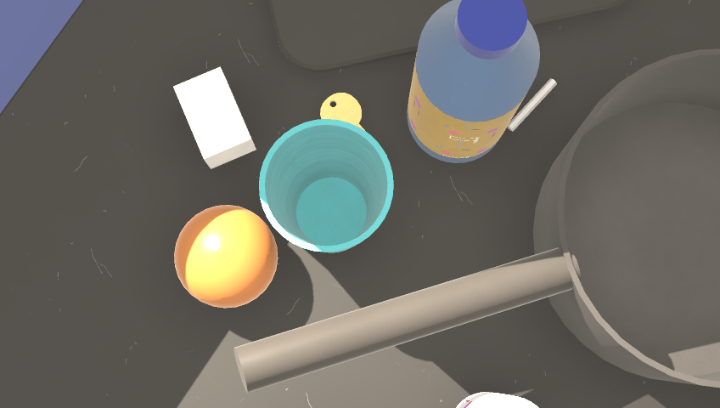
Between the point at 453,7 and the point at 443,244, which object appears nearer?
the point at 453,7

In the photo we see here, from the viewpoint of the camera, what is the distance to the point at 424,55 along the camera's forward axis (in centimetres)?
51.9

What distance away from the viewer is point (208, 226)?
0.586m

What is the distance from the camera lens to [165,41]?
0.656 meters

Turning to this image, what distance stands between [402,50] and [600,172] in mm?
136

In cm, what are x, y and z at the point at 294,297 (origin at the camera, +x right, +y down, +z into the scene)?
(-3.8, 5.4, 63.3)

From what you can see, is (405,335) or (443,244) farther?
(443,244)

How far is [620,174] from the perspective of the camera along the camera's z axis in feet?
2.098

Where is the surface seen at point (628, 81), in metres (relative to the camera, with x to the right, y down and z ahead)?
(0.135, -0.062, 0.554)

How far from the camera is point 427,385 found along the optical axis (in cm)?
62.6

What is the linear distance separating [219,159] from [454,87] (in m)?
0.175

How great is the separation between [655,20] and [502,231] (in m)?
0.158

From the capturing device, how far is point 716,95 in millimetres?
623

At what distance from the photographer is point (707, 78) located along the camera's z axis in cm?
59.7

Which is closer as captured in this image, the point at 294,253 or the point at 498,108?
the point at 498,108

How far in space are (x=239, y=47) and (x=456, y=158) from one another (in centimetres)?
14.6

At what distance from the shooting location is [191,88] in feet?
2.032

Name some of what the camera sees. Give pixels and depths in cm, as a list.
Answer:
- ball [226, 256]: 58.0 cm
